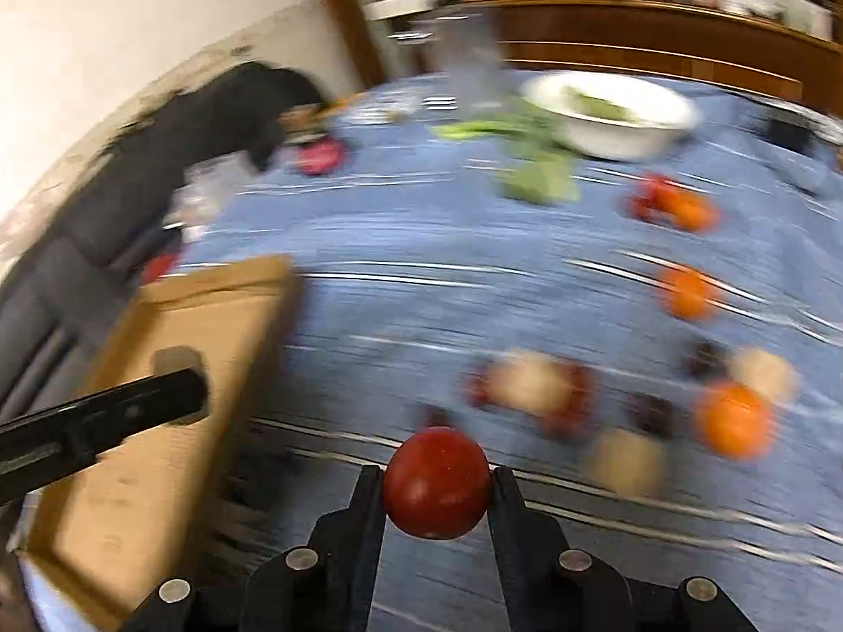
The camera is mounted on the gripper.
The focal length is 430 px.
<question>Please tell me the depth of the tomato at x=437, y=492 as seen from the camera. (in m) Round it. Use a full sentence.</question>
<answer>The range from the camera to the tomato at x=437, y=492 is 0.11m.</answer>
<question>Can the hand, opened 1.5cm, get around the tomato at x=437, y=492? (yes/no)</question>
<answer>no</answer>
